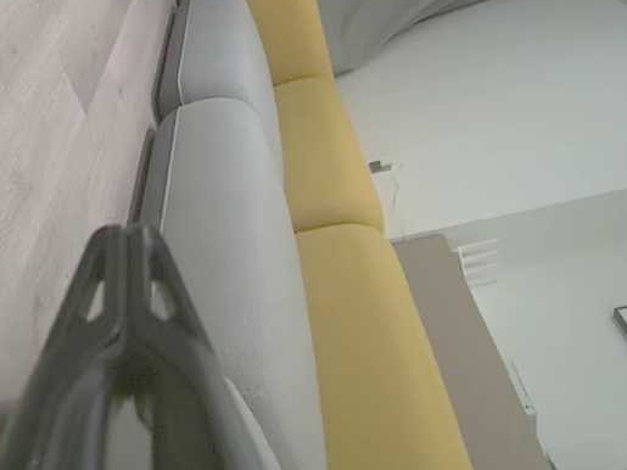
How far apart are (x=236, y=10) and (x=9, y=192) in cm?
170.9

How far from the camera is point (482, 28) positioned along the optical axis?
3.694m

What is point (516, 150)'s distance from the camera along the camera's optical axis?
2794 millimetres

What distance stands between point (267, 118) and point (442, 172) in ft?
3.289

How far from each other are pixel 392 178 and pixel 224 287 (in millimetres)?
1729

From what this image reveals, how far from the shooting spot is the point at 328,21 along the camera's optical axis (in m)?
3.501

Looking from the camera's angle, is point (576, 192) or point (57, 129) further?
point (576, 192)

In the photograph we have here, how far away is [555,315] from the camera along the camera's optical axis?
8.196 feet

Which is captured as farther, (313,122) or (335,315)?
(313,122)

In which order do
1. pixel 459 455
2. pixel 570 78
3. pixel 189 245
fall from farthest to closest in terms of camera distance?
pixel 570 78 > pixel 459 455 > pixel 189 245

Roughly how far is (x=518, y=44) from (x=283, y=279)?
260.8 centimetres

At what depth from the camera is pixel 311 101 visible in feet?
9.110

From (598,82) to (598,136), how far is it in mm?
454

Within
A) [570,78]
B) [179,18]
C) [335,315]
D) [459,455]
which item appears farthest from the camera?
[570,78]

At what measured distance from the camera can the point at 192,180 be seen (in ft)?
4.795

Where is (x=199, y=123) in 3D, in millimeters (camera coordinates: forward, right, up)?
(1677, -321, 319)

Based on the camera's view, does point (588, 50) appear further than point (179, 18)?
Yes

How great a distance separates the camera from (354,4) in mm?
3513

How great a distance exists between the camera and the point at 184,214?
135.4 centimetres

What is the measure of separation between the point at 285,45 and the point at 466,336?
1581mm

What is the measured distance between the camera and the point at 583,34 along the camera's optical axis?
3.427 meters

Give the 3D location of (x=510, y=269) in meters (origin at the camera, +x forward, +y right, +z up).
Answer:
(2.680, 0.753, -0.127)

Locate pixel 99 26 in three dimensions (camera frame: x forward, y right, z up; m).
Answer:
(1.534, -0.582, 0.584)
